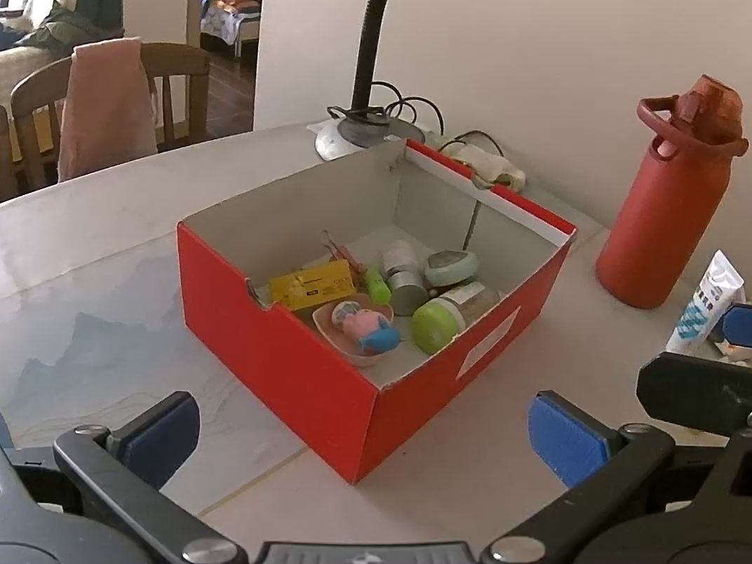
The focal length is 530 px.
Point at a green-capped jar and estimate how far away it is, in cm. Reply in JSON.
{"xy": [441, 320], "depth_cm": 42.7}
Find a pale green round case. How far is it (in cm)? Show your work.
Position in the image: (452, 267)
Edge pixels: (424, 276), (476, 258)
Span in pixels = sqrt((476 - 424)^2 + (276 - 258)^2) = 55 px
Actual span ≈ 5.0 cm
Depth = focal length * actual span / span in pixels = 530 * 5.0 / 55 = 48.2 cm
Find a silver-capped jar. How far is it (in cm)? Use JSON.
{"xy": [406, 271], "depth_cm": 47.4}
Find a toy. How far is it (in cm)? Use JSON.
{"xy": [357, 330], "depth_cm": 40.9}
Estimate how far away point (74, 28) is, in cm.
152.4
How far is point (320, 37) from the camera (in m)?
1.044
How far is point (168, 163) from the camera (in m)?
0.651
